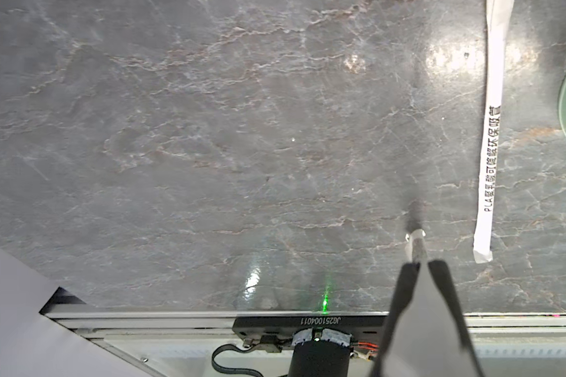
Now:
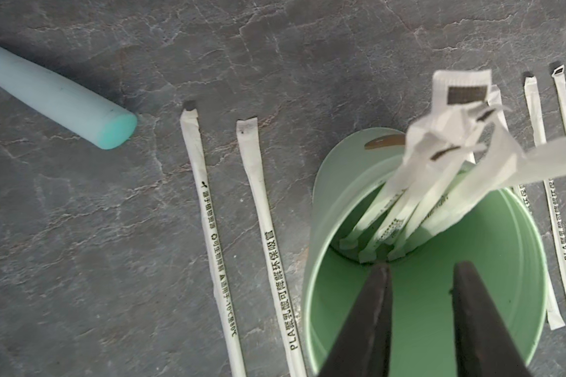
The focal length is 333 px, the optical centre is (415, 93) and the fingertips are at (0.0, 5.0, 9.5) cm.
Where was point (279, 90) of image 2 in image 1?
out of view
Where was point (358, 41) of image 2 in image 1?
out of view
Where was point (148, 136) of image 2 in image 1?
out of view
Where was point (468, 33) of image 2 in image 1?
out of view
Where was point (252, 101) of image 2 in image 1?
out of view
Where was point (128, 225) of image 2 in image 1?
[317, 57]
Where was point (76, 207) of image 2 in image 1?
[249, 21]
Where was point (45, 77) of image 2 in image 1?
out of view
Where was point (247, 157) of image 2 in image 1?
out of view
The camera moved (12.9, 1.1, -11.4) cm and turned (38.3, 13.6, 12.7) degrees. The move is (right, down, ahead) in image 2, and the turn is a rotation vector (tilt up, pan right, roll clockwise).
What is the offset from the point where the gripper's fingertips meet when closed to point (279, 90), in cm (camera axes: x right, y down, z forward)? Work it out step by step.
Same point in image 1: out of view, so can't triangulate
Depth by eye ≈ 26.4 cm
Right of the camera = (x - centre x) * depth / focal length = (279 - 415) * 26.4 / 333 = -10.8 cm
Down from the camera = (y - centre y) * depth / focal length = (90 - 93) * 26.4 / 333 = -0.2 cm
Offset = (right, down, depth) - fingertips = (-10.8, -0.2, 26.4) - (0.0, 5.0, 9.5) = (-10.8, -5.2, 16.9) cm
Would closing now pinch that exact spot? no
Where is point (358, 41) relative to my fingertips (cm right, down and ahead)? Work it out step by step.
Same point in image 1: out of view, so can't triangulate
Depth by eye ≈ 28.2 cm
Right of the camera ≈ -4.8 cm
Down from the camera ≈ -4.1 cm
Offset = (right, down, depth) - fingertips = (-4.8, -4.1, 28.2) - (0.0, 5.0, 9.5) = (-4.8, -9.1, 18.7) cm
Would closing now pinch that exact spot? no
